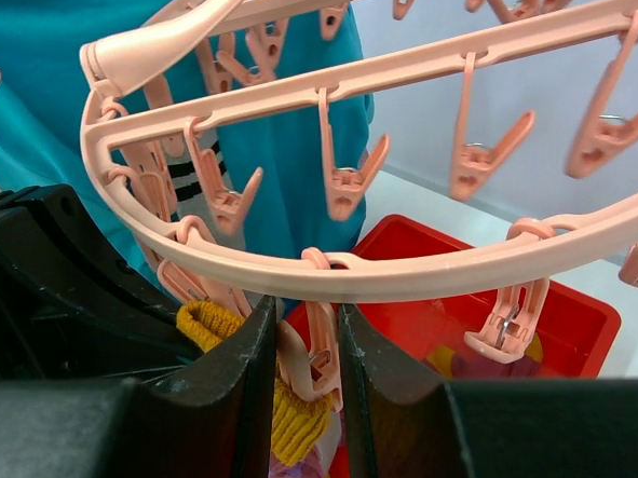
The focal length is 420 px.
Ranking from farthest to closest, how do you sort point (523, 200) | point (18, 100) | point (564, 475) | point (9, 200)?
1. point (523, 200)
2. point (18, 100)
3. point (9, 200)
4. point (564, 475)

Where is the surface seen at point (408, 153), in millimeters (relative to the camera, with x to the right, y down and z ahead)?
(158, -150, 749)

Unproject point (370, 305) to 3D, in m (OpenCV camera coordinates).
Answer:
(0.070, 0.091, 0.572)

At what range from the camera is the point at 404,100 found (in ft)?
2.262

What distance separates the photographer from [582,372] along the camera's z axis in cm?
39.9

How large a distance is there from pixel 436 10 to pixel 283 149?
0.320 metres

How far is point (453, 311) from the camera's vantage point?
1.801 ft

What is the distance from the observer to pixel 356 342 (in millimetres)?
100

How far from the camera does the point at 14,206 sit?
14.6cm

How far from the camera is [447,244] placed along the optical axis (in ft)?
1.756

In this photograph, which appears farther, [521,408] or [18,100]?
[18,100]

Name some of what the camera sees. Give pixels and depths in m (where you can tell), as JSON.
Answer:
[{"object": "yellow cuff", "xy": [293, 419], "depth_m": 0.157}, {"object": "hanger", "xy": [401, 273]}]

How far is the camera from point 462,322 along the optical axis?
21.12 inches

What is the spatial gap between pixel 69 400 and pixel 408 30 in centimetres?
66.7

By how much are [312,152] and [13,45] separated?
258mm

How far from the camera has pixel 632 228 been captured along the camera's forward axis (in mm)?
114

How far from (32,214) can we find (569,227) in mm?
177

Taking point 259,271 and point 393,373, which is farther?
point 259,271
